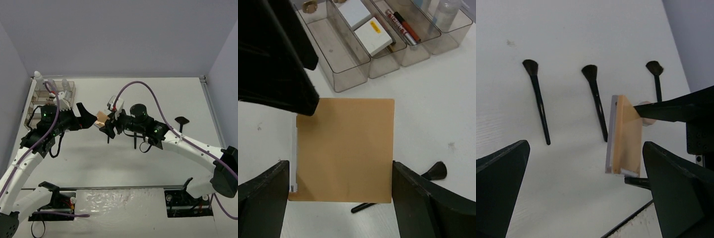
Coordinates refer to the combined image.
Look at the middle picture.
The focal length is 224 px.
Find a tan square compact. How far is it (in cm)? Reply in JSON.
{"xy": [344, 135], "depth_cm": 14.3}
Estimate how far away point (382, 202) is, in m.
0.144
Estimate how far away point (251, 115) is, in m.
0.430
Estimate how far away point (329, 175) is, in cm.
14.5
